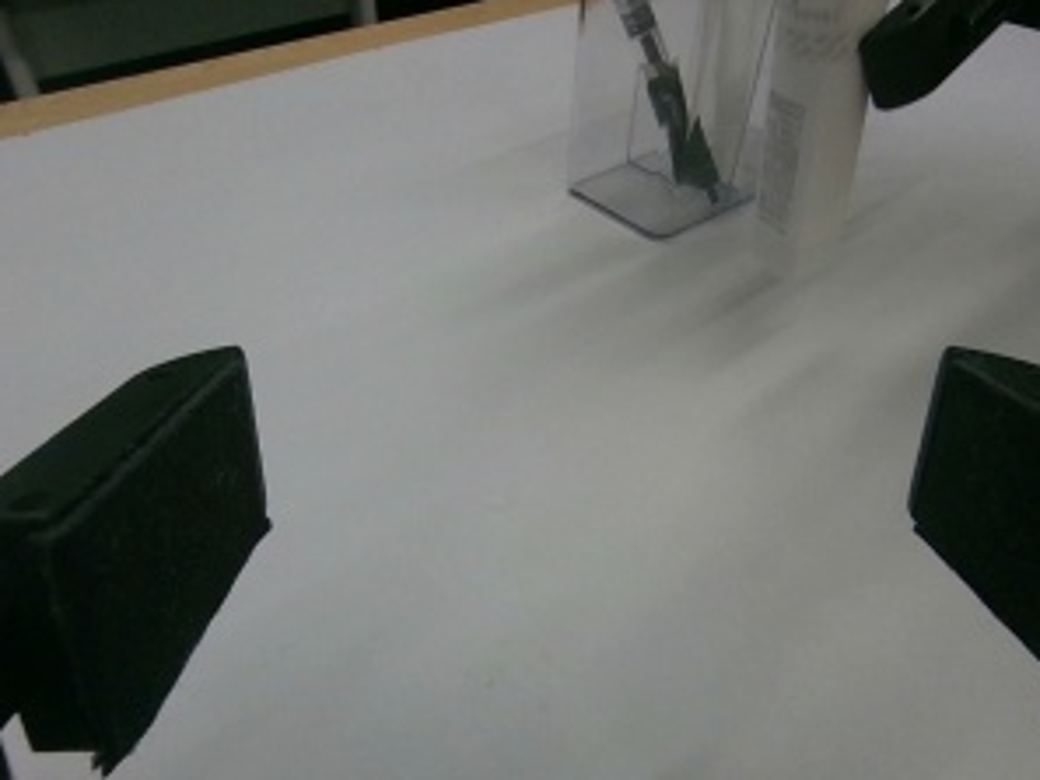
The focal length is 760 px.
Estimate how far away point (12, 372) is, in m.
0.25
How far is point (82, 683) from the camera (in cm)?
6.2
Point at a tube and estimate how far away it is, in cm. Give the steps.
Pixel: (810, 138)
Edge pixels: (765, 127), (859, 137)
Apparent size = √((859 - 765)² + (137 - 127)²) = 95 px
Physical size ≈ 2.4 cm
Distance = focal length × physical size / apparent size = 760 × 2.4 / 95 = 19.2 cm
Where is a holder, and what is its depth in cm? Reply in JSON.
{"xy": [660, 117], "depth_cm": 29.2}
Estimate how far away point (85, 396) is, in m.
0.24
